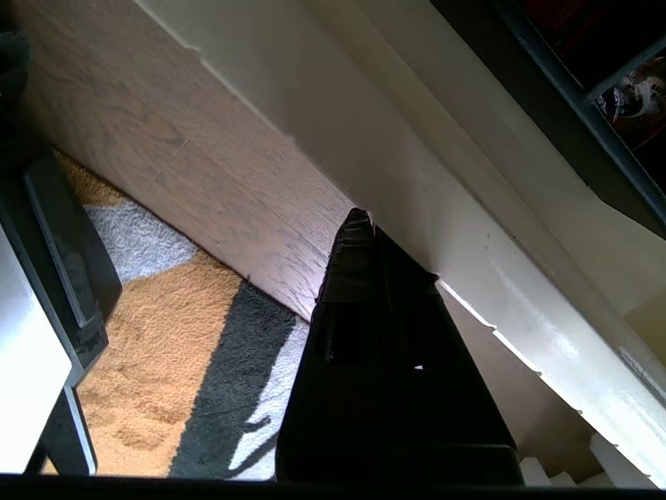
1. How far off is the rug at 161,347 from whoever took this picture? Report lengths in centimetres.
That's 58.0 cm.
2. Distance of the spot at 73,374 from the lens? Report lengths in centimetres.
That's 32.4 cm.
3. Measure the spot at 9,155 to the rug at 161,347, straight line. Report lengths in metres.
They're about 0.365 m apart.
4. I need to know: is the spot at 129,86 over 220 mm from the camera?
yes
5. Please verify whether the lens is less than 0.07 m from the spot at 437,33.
no
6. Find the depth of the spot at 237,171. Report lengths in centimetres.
Its depth is about 50.3 cm.
